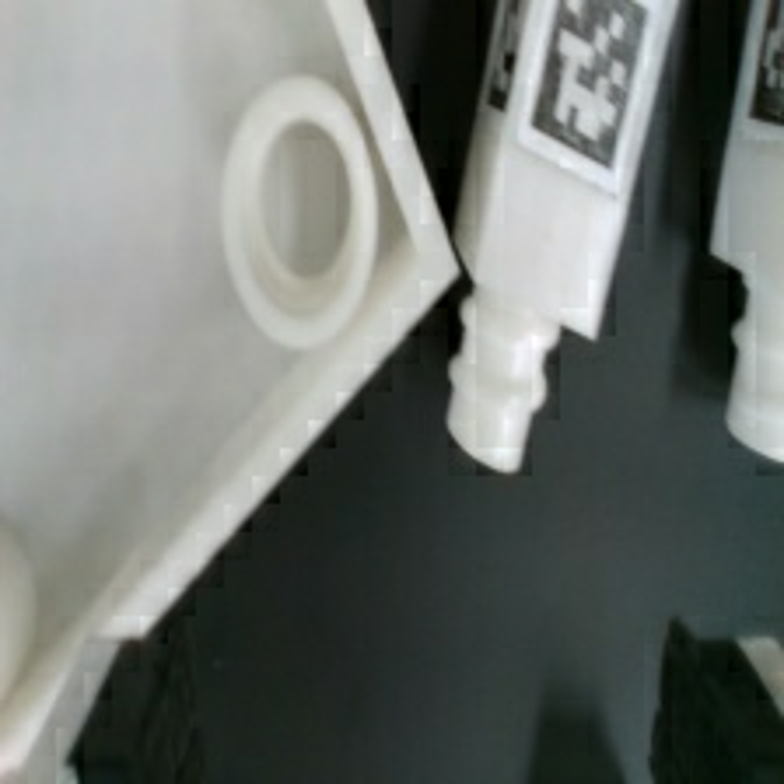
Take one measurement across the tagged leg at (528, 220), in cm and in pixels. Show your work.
Physical size ≈ 3.6 cm
Edges: (459, 204), (619, 243)
Size in the image = √((619 - 459)² + (243 - 204)²) = 165 px
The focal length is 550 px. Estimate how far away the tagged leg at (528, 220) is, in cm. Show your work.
Distance from the camera = focal length × physical size / size in the image = 550 × 3.6 / 165 = 12.0 cm
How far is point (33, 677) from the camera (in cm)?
16.2
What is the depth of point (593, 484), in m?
0.17
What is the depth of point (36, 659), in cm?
16.3
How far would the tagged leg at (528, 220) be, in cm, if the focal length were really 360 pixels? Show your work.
Distance from the camera = focal length × physical size / size in the image = 360 × 3.6 / 165 = 7.9 cm
